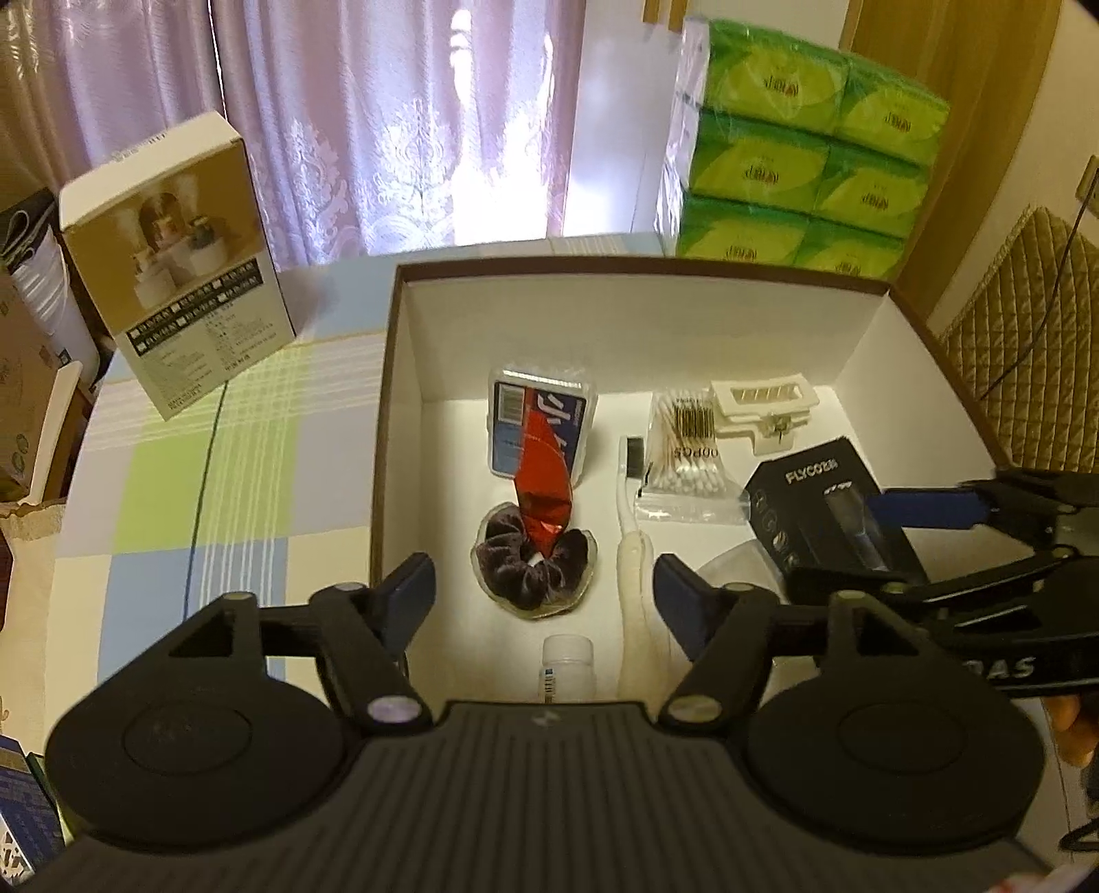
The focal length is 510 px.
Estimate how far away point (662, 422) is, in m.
0.337
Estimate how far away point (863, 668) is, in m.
0.060
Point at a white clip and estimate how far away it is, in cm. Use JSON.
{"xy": [768, 407], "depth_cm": 33.8}
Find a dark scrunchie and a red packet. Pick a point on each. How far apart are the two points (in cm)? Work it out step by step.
Dark scrunchie: pixel (547, 587), depth: about 24.9 cm
Red packet: pixel (543, 491), depth: about 24.3 cm
Gap across the image: about 4.9 cm
Depth gap = 24.9 - 24.3 = 0.6 cm
Distance = sqrt(gap across the image^2 + depth gap^2) = sqrt(4.9^2 + 0.6^2) = 4.9 cm
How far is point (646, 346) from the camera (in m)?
0.332
